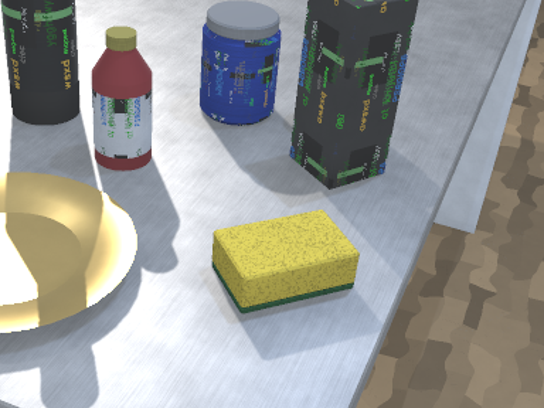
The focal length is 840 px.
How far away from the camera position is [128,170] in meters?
0.86

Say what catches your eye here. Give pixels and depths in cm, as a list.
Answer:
- bottle (122,104): 81.9 cm
- jar (240,63): 91.2 cm
- sponge (284,259): 70.0 cm

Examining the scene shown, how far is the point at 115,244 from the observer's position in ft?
2.42

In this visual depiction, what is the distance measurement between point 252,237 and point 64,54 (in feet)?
1.06

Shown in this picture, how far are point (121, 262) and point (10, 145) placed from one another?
9.91 inches

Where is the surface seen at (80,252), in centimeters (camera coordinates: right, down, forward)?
(-17.0, 4.3, 73.9)

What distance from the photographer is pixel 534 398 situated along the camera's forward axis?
1859 mm

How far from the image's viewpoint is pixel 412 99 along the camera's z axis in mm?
1055

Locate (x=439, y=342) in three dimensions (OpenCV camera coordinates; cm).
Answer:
(39.5, 32.5, 198.3)

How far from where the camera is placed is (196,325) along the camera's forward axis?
68.2 centimetres

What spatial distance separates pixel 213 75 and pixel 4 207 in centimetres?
27.9

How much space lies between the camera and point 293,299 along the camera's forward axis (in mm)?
714

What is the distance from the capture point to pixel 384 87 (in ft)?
2.73

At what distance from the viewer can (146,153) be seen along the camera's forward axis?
34.20 inches
